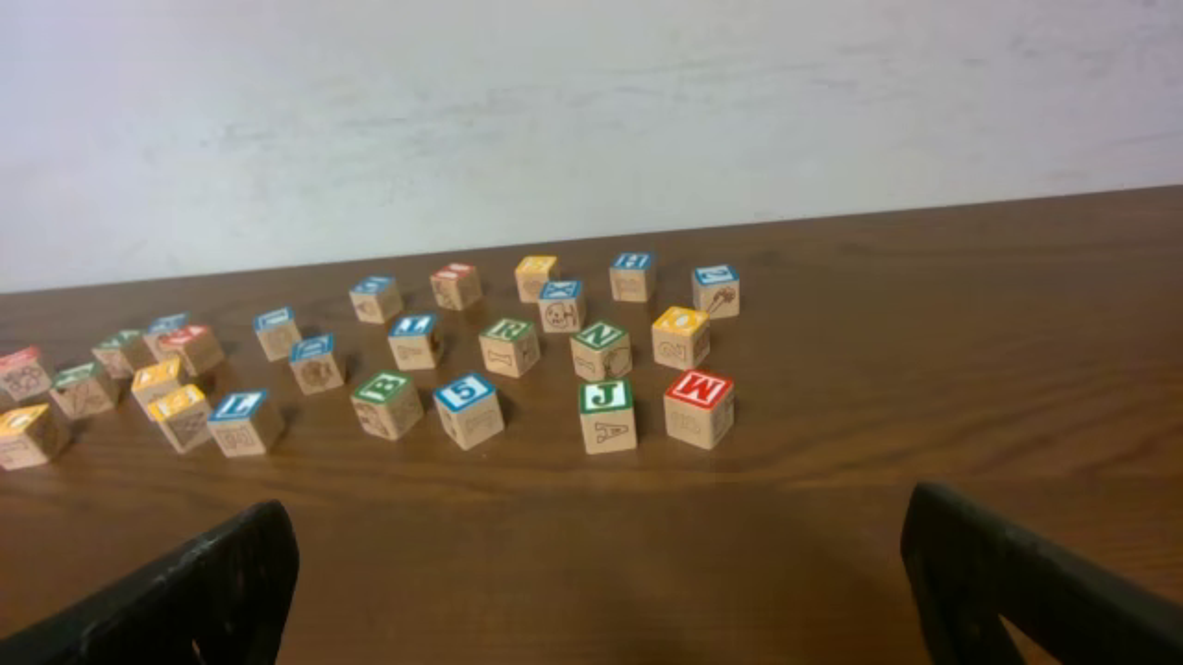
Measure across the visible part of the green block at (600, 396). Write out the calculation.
Physical size ≈ 2.8 cm
Endpoints: (581, 399), (631, 393)
Size in pixels = √((631 − 581)² + (399 − 393)²) = 50 px
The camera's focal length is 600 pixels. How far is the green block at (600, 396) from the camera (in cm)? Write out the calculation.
Depth = focal length × physical size ÷ size in pixels = 600 × 2.8 ÷ 50 = 33.6 cm
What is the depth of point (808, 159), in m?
0.56
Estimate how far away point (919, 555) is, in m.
0.09
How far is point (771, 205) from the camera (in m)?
0.59
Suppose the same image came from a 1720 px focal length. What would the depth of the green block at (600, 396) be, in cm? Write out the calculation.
Depth = focal length × physical size ÷ size in pixels = 1720 × 2.8 ÷ 50 = 96.3 cm
